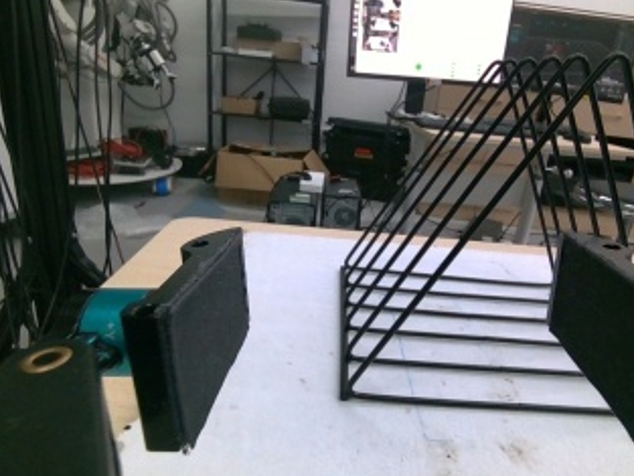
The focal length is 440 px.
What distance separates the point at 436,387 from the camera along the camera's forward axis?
9.55 inches

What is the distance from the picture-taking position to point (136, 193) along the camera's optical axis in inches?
106.88

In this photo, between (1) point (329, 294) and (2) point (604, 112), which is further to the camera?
(2) point (604, 112)

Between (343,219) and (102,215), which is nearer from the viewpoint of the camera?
(343,219)

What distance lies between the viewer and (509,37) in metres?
1.717

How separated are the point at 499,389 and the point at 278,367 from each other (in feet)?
0.417

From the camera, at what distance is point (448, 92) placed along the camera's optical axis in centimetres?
244.7

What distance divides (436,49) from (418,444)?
1.694 m

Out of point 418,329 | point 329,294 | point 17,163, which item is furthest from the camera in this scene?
point 17,163

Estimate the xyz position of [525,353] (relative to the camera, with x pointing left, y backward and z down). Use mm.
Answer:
(-136, -275, 75)

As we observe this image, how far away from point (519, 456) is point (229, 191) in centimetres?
263.1

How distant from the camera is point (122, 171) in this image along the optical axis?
2596 mm

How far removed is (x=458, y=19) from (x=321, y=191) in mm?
829

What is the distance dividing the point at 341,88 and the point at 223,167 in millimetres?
1081

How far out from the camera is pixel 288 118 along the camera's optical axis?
2956 mm

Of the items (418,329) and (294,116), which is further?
(294,116)

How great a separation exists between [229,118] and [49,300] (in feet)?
8.016

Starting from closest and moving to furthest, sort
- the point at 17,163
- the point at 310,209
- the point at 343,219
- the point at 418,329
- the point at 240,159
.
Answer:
the point at 418,329, the point at 17,163, the point at 310,209, the point at 343,219, the point at 240,159

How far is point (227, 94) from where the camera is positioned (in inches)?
128.48

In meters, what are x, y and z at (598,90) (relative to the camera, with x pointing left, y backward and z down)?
(-1.157, -1.699, -0.610)

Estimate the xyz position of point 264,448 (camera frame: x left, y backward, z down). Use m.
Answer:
(0.023, -0.201, 0.095)

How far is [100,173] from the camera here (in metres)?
2.490

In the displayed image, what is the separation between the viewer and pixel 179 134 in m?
3.289
